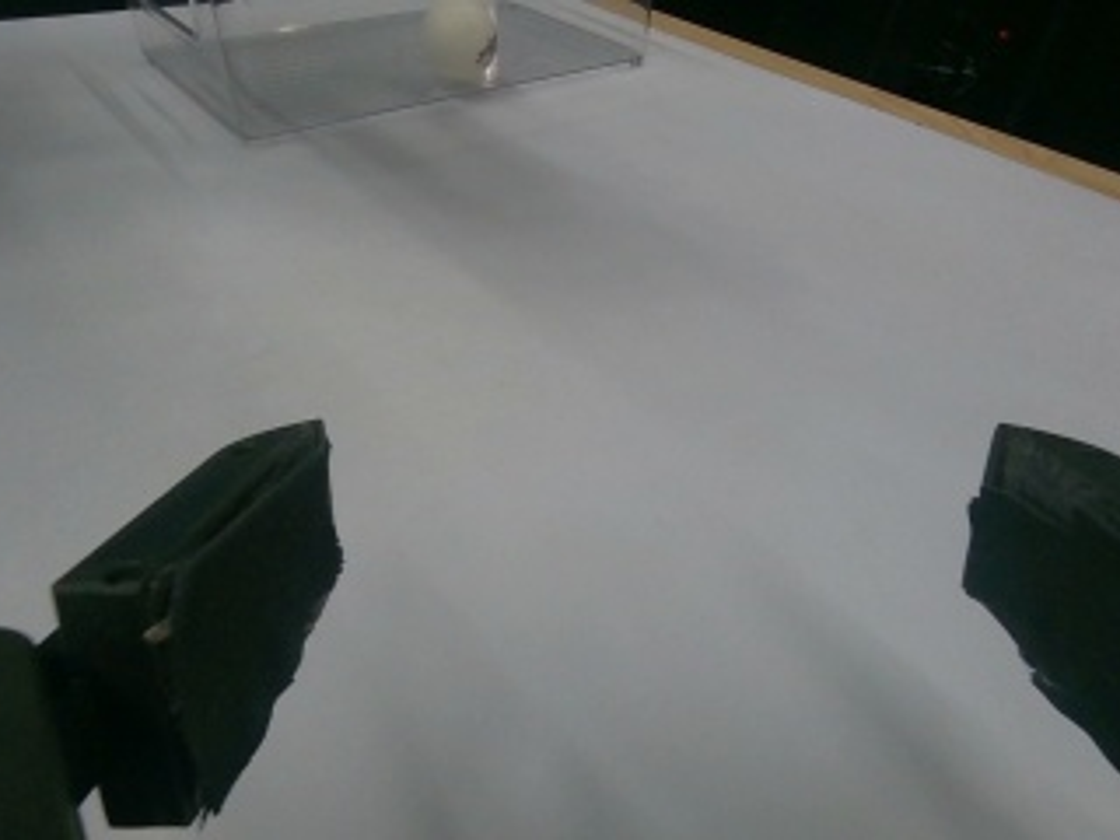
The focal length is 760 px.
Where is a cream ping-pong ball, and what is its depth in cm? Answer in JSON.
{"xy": [453, 54], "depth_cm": 38.8}
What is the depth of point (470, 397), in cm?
22.0
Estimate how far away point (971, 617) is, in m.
0.172
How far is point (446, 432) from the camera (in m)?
0.209
